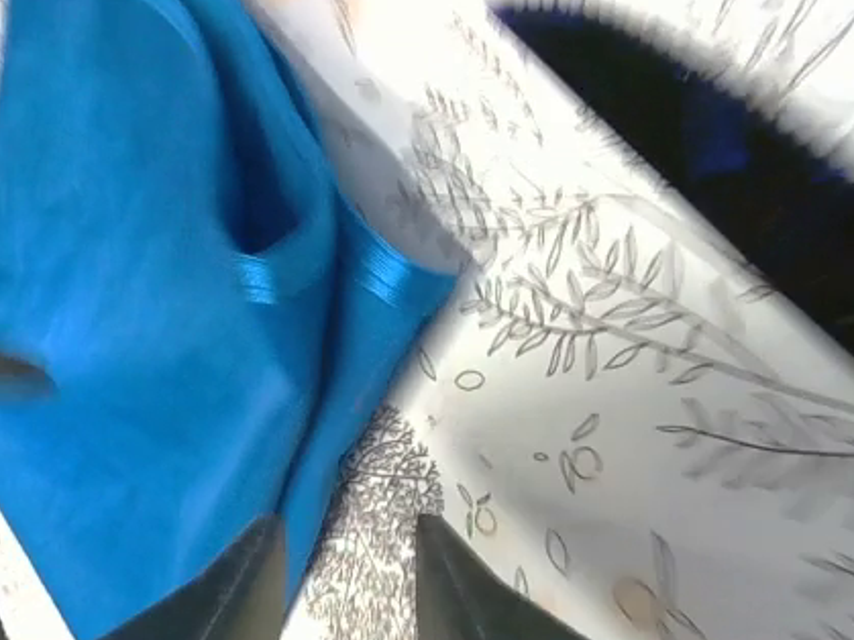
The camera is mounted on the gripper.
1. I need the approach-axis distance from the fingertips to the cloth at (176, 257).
About 10.7 cm
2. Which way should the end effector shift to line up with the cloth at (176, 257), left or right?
Left
